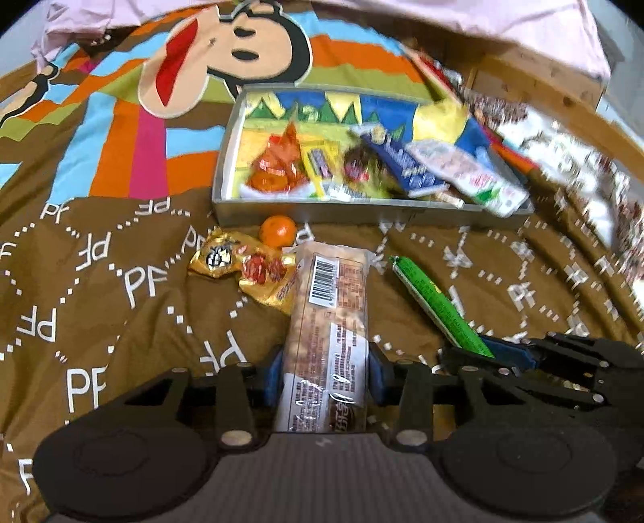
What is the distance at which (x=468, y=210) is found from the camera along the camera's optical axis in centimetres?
27.3

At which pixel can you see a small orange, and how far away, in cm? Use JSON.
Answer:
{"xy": [278, 230], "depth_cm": 24.7}

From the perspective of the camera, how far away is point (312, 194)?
0.27 metres

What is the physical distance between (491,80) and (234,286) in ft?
2.61

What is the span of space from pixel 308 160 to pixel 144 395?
0.939 feet

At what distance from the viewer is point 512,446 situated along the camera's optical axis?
0.05 metres

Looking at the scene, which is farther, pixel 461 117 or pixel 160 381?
pixel 461 117

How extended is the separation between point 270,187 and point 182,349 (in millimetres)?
179

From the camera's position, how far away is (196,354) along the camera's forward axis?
0.519ft

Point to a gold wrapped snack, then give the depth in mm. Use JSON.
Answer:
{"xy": [245, 269], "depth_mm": 212}

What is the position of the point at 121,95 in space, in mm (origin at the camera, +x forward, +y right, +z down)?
(269, -268, -242)

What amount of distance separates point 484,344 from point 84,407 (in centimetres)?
25.1

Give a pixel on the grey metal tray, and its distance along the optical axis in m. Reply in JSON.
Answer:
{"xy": [333, 211], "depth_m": 0.263}

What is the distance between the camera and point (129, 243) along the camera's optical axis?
18.5cm

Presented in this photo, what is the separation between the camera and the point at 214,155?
297mm

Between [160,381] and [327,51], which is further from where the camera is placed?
[327,51]

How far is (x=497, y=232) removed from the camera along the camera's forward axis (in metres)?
0.30

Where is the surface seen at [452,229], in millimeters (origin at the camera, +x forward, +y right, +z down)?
(295, 136, -53)

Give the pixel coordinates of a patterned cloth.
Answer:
(571, 160)

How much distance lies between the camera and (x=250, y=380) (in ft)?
0.33

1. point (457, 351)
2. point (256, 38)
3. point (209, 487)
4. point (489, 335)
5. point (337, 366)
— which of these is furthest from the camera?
point (256, 38)
